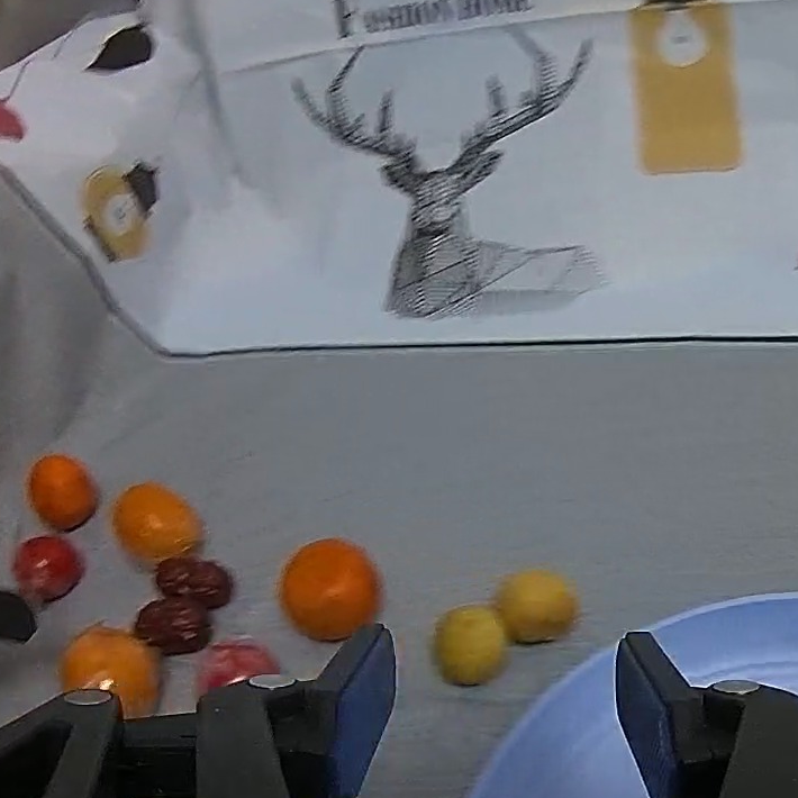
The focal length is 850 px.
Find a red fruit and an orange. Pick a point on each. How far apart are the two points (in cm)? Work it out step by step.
Red fruit: at (217, 659), depth ≈ 27.8 cm
Orange: at (329, 588), depth ≈ 30.0 cm
Gap across the image ≈ 4.4 cm
Depth gap = 30.0 − 27.8 = 2.2 cm
Distance = √(gap across the image² + depth gap²) = √(4.4² + 2.2²) = 4.9 cm
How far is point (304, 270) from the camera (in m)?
0.524
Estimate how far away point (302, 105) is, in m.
0.529
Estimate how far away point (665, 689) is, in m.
0.104
